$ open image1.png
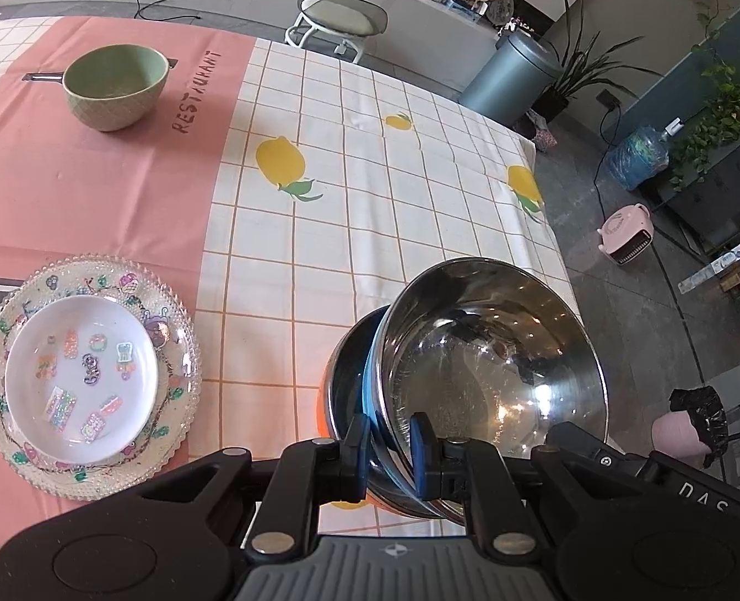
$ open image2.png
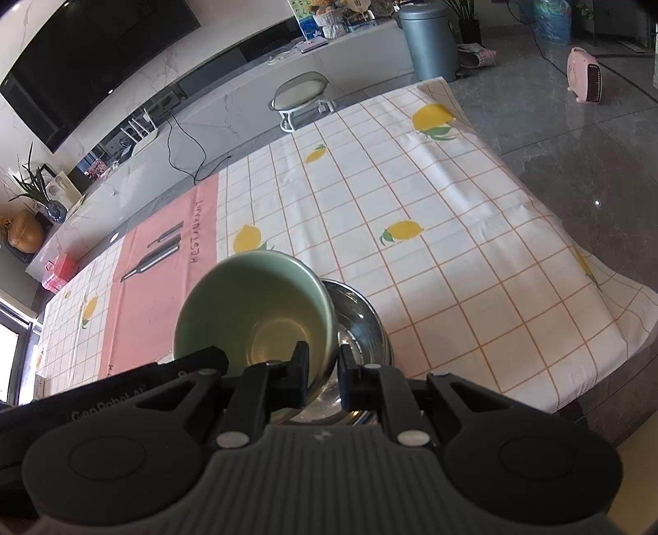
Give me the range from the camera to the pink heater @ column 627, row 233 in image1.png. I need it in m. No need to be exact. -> The distance from the camera to the pink heater @ column 627, row 233 in image1.png is 1.32m.
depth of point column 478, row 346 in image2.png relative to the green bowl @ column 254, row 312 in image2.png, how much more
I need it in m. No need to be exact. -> Along the optical axis, point column 478, row 346 in image2.png is offset behind the green bowl @ column 254, row 312 in image2.png by 0.07m.
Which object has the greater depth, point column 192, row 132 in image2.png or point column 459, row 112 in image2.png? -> Comparing how far point column 192, row 132 in image2.png and point column 459, row 112 in image2.png are from the camera, the farther is point column 192, row 132 in image2.png.
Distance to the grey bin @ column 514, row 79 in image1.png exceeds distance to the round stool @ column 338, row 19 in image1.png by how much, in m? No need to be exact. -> The grey bin @ column 514, row 79 in image1.png sits deeper in the scene than the round stool @ column 338, row 19 in image1.png, by 0.25m.
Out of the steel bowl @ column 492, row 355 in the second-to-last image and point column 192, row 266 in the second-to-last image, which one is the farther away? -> When the steel bowl @ column 492, row 355 in the second-to-last image and point column 192, row 266 in the second-to-last image are compared by camera distance, the farther is point column 192, row 266 in the second-to-last image.
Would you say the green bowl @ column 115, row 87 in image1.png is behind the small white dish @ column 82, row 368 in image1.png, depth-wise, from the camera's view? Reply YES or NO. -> YES
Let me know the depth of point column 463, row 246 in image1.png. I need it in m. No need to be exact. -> Point column 463, row 246 in image1.png is at a depth of 0.40m.
